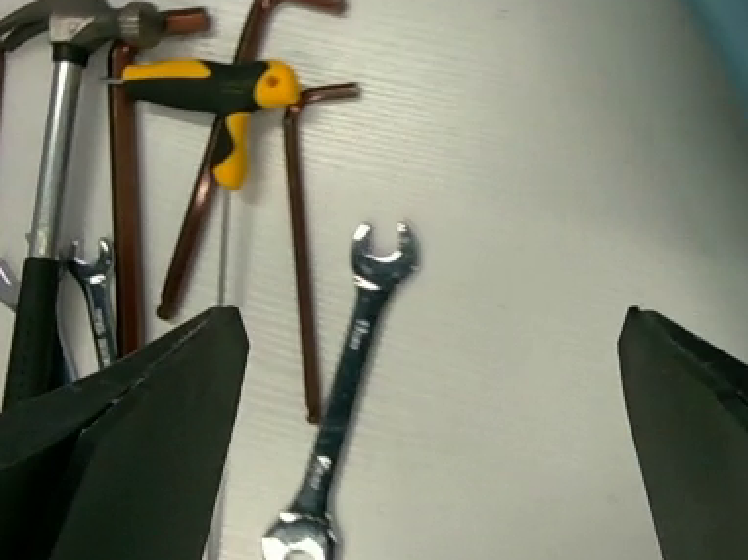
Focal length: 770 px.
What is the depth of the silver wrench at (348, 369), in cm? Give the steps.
True size ≈ 12.9 cm
Opposite edges: (297, 552), (380, 256)
Apparent size = √((380 - 297)² + (552 - 256)²) = 307 px
Distance from the camera = focal length · true size / apparent size = 770 · 12.9 / 307 = 32.4 cm
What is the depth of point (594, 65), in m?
0.333
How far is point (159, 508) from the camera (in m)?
0.105
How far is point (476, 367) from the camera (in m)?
0.325
